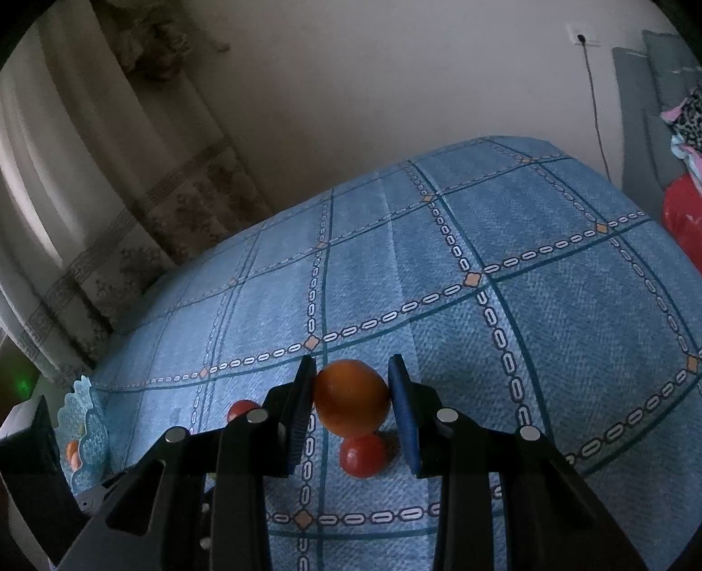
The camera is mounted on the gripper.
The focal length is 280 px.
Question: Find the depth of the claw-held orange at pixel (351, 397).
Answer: ~10.1 cm.

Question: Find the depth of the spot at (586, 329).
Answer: ~11.6 cm.

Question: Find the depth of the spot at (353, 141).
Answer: ~93.9 cm.

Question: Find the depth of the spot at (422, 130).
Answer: ~89.0 cm.

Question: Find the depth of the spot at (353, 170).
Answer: ~101.6 cm.

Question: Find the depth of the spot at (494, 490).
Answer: ~8.9 cm.

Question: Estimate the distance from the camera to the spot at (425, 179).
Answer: ~30.8 cm.

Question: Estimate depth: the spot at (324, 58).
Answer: ~72.3 cm.

